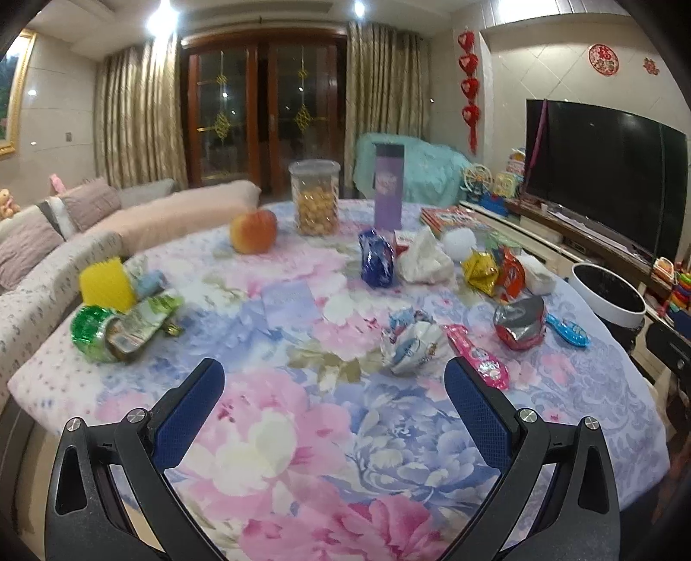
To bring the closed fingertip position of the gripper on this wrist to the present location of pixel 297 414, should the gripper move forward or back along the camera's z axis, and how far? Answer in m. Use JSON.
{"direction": "forward", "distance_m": 0.058}

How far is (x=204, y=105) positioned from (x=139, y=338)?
2.880 metres

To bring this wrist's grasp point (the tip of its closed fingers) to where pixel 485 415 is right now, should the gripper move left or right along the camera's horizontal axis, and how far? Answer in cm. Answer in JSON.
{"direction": "right", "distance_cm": 5.1}

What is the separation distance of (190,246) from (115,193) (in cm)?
233.5

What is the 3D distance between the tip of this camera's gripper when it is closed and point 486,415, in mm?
80

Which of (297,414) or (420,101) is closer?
(297,414)

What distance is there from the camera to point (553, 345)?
23.1cm

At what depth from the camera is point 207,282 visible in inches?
14.53

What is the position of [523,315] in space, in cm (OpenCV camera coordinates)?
(18.2, 3.0, 20.6)

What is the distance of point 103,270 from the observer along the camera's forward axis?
26.4cm

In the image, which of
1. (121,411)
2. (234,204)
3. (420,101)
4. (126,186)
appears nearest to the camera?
(121,411)

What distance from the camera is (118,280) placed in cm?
28.0

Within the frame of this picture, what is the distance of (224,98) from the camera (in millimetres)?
2095

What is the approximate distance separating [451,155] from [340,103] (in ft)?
4.382

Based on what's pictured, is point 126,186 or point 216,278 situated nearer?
point 216,278

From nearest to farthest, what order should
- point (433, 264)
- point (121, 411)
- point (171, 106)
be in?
point (121, 411) → point (433, 264) → point (171, 106)

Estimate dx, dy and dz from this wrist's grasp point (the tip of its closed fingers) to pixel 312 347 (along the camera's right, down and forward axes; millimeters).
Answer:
(-20, 28, 127)

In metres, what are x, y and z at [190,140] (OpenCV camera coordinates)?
(-1.480, -1.496, 2.205)

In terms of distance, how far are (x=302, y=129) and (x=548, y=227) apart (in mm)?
2450

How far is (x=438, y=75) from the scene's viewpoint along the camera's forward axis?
6.872 feet

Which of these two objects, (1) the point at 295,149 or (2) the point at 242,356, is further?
(1) the point at 295,149

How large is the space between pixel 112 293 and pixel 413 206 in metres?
0.791

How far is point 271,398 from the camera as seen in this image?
203mm

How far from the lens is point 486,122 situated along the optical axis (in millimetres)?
1652

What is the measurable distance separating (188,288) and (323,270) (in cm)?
20.6

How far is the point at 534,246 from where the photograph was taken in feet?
4.100

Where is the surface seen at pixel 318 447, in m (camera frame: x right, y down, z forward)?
(-0.010, 0.116, 0.163)
